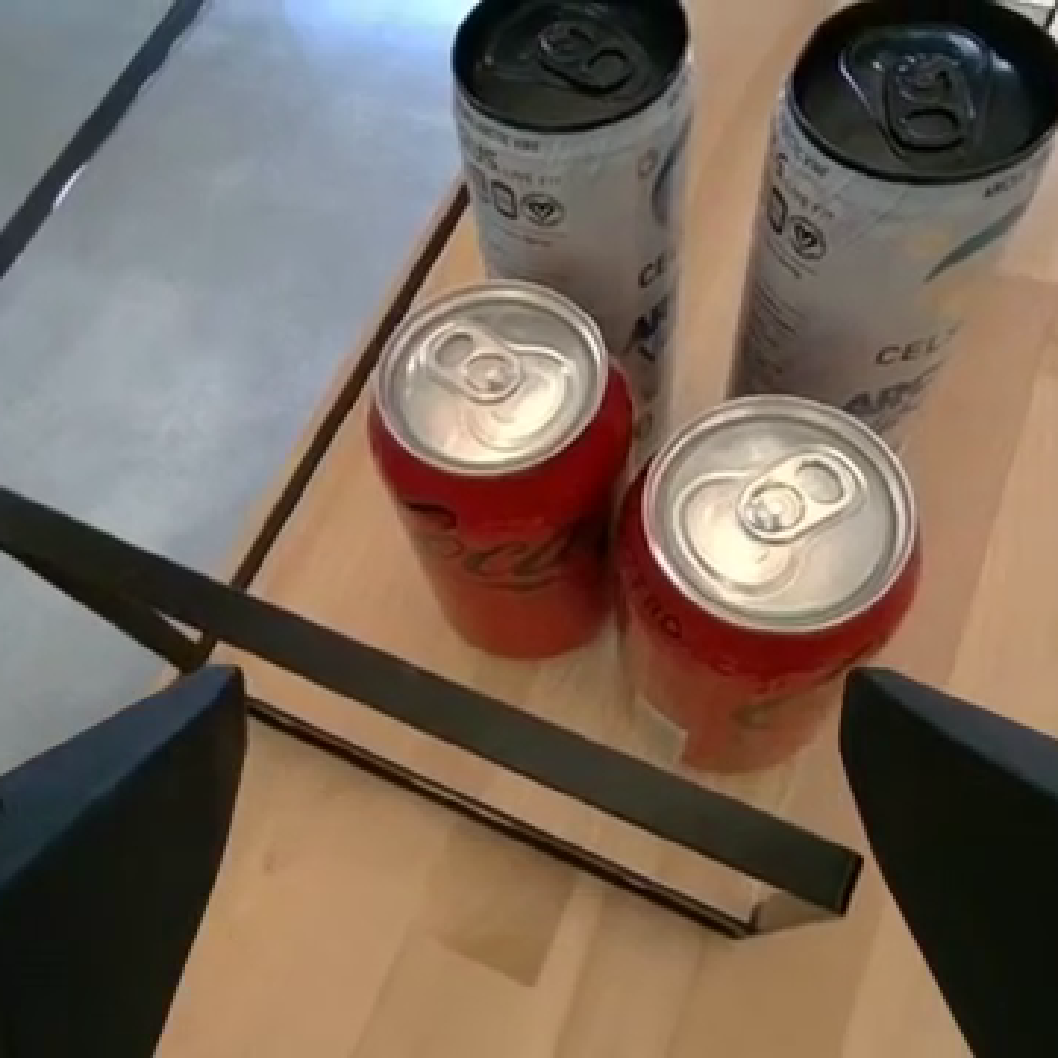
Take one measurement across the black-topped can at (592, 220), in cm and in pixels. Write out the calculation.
Actual span ≈ 5.2 cm
Endpoints: (477, 220), (680, 220)
Apparent span = 680 - 477 = 203 px
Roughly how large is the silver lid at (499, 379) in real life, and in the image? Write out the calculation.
Actual span ≈ 5.4 cm
Endpoints: (377, 379), (606, 379)
Apparent span = 606 - 377 = 229 px
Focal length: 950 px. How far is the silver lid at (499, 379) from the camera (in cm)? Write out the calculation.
Depth = focal length × actual span / apparent span = 950 × 5.4 / 229 = 22.4 cm
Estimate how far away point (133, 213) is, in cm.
166.6
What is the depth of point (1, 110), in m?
1.845
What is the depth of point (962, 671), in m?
0.337
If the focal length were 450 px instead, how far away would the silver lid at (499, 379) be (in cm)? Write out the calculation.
Depth = focal length × actual span / apparent span = 450 × 5.4 / 229 = 10.6 cm
